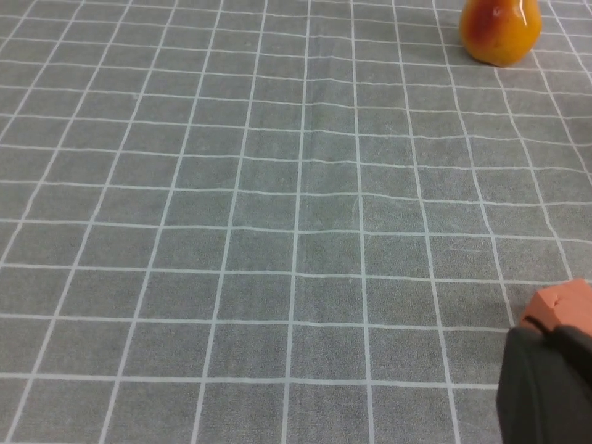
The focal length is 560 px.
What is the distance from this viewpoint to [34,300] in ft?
1.163

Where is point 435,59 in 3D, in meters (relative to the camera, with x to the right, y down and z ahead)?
(0.142, -0.167, 0.566)

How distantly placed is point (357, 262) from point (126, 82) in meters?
0.281

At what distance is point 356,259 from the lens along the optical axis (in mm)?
385

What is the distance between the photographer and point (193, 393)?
0.315 metres

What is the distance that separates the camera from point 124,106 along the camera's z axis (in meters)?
0.491

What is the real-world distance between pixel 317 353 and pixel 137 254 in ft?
0.459

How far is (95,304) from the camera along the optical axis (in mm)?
354

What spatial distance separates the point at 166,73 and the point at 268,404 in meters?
0.339

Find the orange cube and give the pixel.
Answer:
(571, 306)

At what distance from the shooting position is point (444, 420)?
0.308 meters

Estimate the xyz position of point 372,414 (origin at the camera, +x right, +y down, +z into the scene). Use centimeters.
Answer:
(4.3, 10.8, 31.0)

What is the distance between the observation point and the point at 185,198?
0.419m

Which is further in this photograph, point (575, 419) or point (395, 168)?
point (395, 168)

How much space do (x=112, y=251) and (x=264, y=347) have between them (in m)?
0.126

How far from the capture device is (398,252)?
15.39 inches

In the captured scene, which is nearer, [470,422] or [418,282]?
[470,422]

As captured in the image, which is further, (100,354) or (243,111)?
(243,111)
